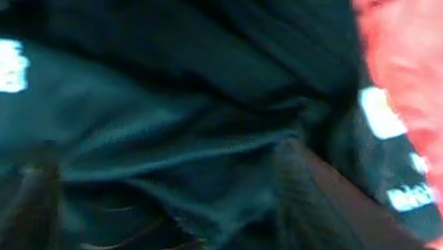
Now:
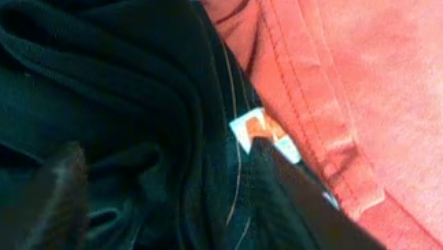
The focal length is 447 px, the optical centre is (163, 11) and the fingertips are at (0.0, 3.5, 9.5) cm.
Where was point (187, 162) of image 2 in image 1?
[338, 114]
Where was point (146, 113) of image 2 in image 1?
[312, 75]
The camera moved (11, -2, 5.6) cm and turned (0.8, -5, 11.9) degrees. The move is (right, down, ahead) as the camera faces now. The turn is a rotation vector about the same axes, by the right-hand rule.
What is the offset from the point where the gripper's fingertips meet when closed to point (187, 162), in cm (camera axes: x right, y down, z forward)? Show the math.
Same point in image 1: (338, 114)
Lens distortion: small
With the camera's turn undone = (338, 114) rotated by (-0.8, 5, -11.9) degrees = (404, 81)
Parallax in x = 404 - 187 = 217 px
Pixels from centre = 404 - 163 = 241 px
Depth = (focal length · move right - pixels from centre · move ahead) / parallax = (447 · 11 - 241 · 5.6) / 217 = (4917 - 1349.6) / 217 = 3567.4 / 217 = 16.4 cm
Right of the camera = (x - centre x) · depth / focal length = (187 - 163) · 16.4 / 447 = 0.9 cm
Down from the camera = (y - centre y) · depth / focal length = (162 - 11) · 16.4 / 447 = 5.5 cm
Offset = (right, down, depth) - fingertips = (0.9, 5.5, 16.4) - (0.0, 3.5, 9.5) = (0.9, 2.0, 6.9) cm
Is that point where the fingertips would close? no
